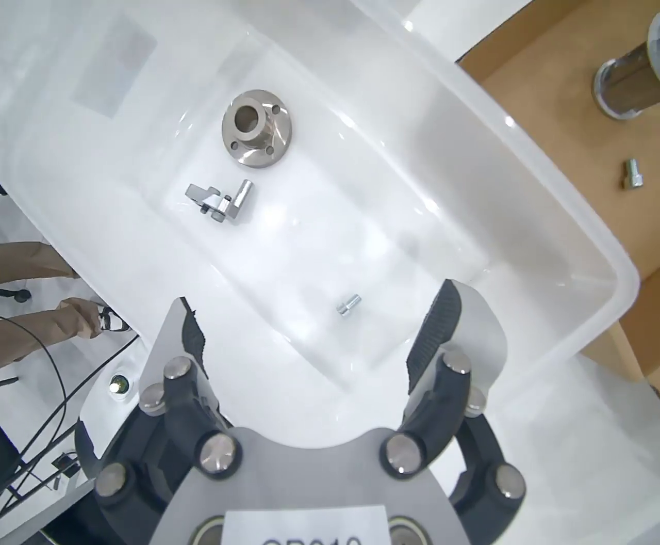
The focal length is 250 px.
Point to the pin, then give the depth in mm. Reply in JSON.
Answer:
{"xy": [348, 304], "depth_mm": 218}

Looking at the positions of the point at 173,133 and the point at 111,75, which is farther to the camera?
the point at 173,133

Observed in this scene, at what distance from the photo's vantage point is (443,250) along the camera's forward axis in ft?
0.656

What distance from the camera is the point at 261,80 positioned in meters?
0.196

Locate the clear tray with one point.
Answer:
(515, 134)

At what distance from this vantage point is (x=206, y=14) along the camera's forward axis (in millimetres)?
164

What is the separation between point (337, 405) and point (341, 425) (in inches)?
0.91

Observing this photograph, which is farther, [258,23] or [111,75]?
[258,23]

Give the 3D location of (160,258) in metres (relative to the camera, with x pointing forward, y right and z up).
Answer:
(0.238, -0.158, 0.015)

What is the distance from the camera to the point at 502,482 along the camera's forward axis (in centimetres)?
6.0

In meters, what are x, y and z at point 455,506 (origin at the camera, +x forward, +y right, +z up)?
(0.062, 0.035, -0.061)

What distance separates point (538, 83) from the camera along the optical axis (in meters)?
0.167

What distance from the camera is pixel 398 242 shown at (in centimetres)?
20.5

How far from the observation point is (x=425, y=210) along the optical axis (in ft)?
0.642

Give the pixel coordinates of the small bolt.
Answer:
[633, 174]

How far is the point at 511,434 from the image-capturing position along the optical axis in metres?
0.224

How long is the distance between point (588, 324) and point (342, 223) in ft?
0.533

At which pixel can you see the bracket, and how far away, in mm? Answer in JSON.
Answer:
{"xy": [219, 198], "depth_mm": 200}

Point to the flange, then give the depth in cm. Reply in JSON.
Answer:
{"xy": [257, 129], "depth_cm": 18.7}

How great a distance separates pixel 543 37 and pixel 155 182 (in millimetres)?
345

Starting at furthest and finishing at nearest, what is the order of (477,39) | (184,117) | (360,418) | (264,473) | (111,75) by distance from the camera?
(360,418) > (184,117) > (477,39) > (111,75) > (264,473)

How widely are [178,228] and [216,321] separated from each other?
9.5 cm
